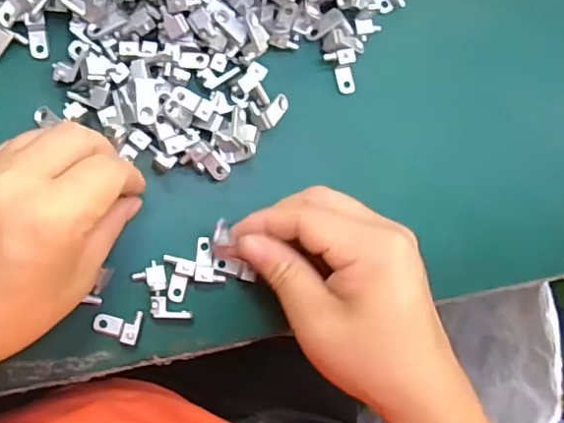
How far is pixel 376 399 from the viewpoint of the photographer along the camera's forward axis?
24.7 centimetres

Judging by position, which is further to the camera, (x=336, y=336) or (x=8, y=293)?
(x=336, y=336)

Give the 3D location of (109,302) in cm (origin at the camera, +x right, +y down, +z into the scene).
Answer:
(-9.1, 4.8, 28.1)

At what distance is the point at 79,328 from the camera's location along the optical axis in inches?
10.83

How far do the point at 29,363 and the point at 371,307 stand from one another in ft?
0.563

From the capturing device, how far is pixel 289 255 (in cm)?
26.5

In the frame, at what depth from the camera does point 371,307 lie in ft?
0.781

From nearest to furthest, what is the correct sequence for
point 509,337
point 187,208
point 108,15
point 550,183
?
point 108,15
point 187,208
point 550,183
point 509,337

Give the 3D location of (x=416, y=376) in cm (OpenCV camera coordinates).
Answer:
(5.5, 6.9, 24.3)

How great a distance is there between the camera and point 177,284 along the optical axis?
290 millimetres

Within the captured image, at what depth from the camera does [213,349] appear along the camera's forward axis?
297 millimetres

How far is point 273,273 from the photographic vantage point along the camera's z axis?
264 mm

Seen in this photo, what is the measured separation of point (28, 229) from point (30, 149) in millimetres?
40

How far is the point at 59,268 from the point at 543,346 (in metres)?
0.367

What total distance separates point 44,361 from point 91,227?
0.098m

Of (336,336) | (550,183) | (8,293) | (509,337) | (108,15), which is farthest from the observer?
(509,337)

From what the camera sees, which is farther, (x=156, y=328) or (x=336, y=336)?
(x=156, y=328)

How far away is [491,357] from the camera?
51.7 cm

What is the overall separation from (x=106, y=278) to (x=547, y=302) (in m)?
0.321

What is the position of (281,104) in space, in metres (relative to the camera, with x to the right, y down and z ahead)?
(-0.002, -0.059, 0.308)

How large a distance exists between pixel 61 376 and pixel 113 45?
0.570 ft

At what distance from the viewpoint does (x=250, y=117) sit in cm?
29.7

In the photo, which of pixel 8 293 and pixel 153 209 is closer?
pixel 8 293
